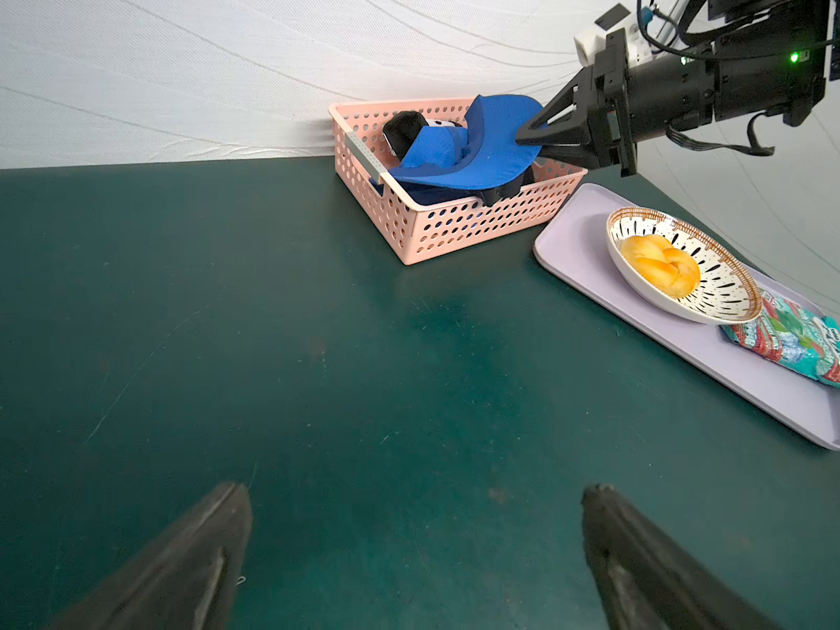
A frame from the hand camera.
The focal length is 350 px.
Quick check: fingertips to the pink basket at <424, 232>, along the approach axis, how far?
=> 30.2 centimetres.
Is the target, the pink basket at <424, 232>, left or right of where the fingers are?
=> Right.
